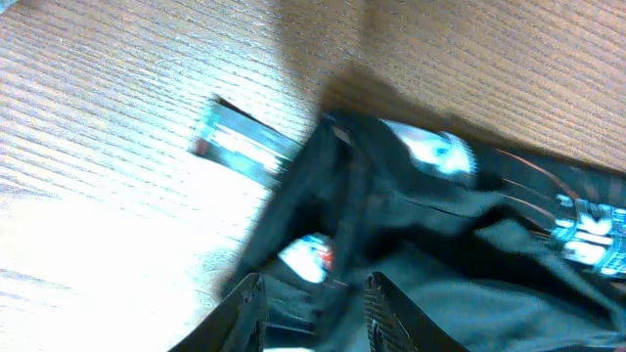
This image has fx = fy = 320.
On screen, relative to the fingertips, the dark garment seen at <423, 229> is higher.
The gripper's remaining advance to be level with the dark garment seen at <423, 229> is 7.6 centimetres.
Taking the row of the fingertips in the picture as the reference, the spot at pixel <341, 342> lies below it.
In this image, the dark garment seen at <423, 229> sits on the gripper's right.
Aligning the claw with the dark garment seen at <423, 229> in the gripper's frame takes 6.1 centimetres right and 3.3 centimetres down.
